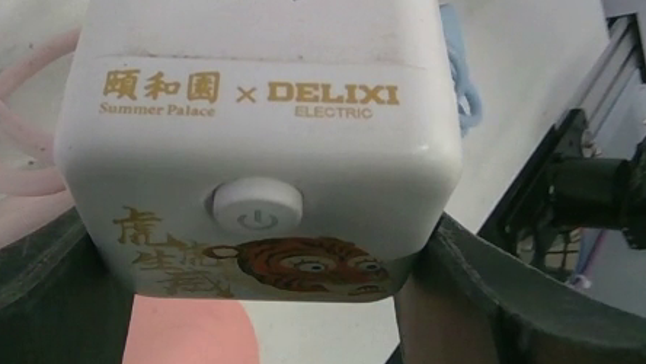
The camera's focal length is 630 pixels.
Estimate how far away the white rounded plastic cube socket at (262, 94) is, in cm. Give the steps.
Actual size: about 5.3 cm
Endpoints: (67, 90), (454, 98)
Apparent size = sqrt((454 - 67)^2 + (98 - 90)^2) = 387 px
Distance from the camera = focal length * actual size / apparent size = 630 * 5.3 / 387 = 8.6 cm
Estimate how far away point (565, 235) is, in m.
0.582
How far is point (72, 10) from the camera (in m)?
0.256
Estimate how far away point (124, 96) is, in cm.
8.3
